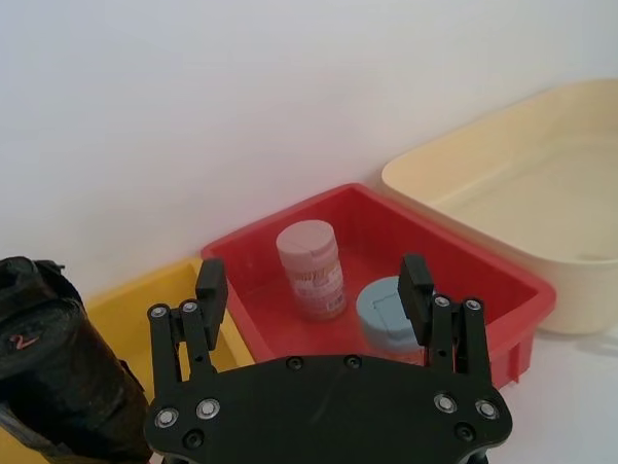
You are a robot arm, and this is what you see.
**Between the spot at pixel <316, 455> and the garbage bag seen at <47, 368>, which is nearer the lens?**
The spot at pixel <316, 455>

**The spot at pixel <87, 54> is how far from the camera (cm)?**
29.7 centimeters

**What's the distance to the spot at pixel <488, 115> from the camera position (cm)?**
53.6 centimeters

**What's the distance to the spot at pixel <181, 68> from the camera position (cm)?**
33.4 centimeters

**Compared with the spot at pixel <461, 401>, is the spot at pixel <125, 292> farther from the camera?**
Yes

**What's the 3D distance the garbage bag seen at <47, 368> to the spot at pixel <488, 115> (cm)?**
55.1 centimeters

